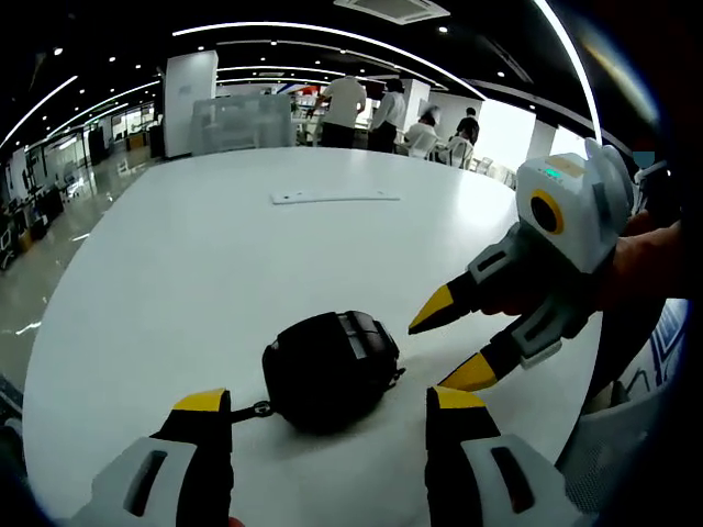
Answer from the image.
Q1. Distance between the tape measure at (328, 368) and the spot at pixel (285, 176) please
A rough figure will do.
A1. 0.52 meters.

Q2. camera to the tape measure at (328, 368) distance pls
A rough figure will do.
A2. 0.12 meters.

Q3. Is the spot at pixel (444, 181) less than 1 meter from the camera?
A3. Yes.

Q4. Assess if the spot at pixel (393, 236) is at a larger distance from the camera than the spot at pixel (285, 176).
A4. No.

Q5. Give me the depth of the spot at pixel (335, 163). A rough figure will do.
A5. 0.66 meters.

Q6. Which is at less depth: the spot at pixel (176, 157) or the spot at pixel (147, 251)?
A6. The spot at pixel (147, 251).

